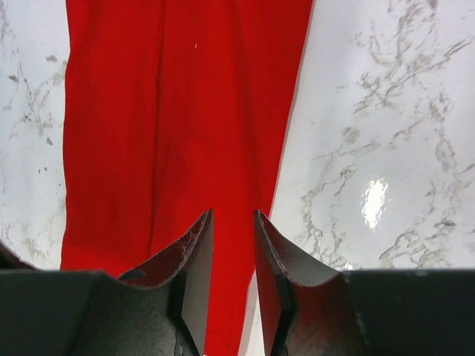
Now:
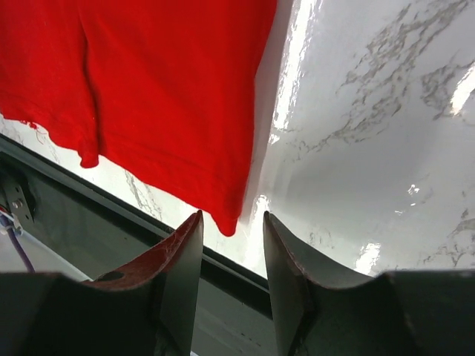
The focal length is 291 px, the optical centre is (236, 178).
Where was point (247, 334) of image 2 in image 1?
out of view
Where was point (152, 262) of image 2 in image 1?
on the gripper
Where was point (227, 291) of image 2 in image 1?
out of view
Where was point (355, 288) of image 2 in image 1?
on the gripper
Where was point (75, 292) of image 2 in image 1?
on the gripper
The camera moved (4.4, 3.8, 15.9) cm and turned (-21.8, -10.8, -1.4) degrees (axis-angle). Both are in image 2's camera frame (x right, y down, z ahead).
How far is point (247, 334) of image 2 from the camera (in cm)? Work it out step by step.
Match in image 1: out of view, so can't triangulate
Depth: about 22.8 cm
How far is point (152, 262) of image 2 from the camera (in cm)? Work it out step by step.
Match in image 1: it moves with the camera, so can't triangulate
Depth: about 8.4 cm
